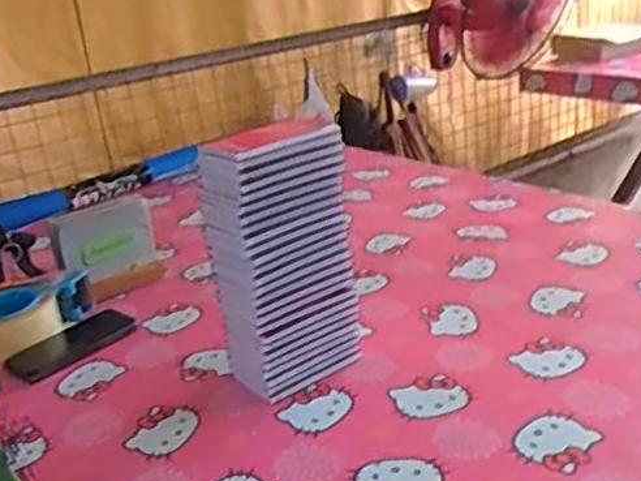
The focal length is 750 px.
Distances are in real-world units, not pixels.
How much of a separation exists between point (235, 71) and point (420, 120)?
2.061 feet

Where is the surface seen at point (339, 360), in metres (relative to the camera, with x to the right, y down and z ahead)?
(0.022, 0.140, 0.871)

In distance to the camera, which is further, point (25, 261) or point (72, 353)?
point (25, 261)

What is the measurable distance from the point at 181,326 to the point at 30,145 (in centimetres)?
80.1

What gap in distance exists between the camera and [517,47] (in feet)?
6.827

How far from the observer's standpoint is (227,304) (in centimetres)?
82.1

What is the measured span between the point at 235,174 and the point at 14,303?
472 mm

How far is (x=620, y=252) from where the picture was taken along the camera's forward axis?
1.095 m

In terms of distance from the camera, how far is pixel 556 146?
2.708 metres

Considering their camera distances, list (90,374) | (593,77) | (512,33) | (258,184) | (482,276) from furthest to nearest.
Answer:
(593,77)
(512,33)
(482,276)
(90,374)
(258,184)

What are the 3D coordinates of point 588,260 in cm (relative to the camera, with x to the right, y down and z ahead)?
(38.8, 2.8, 107.5)

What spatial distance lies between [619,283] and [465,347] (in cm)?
26.5

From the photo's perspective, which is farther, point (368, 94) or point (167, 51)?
point (368, 94)

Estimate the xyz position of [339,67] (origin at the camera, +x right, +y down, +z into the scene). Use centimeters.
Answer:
(5.2, -47.6, 204.5)

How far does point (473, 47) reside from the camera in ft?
6.983

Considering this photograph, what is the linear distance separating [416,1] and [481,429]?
208.3 cm

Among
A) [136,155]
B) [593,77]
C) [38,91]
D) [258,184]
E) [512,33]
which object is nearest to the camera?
[258,184]

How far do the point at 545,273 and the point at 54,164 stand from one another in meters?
1.123

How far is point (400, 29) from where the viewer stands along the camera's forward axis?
2.141 m

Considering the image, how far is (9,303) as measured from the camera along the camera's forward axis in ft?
3.363

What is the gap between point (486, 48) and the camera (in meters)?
2.122

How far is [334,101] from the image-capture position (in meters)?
2.040

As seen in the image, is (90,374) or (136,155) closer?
(90,374)
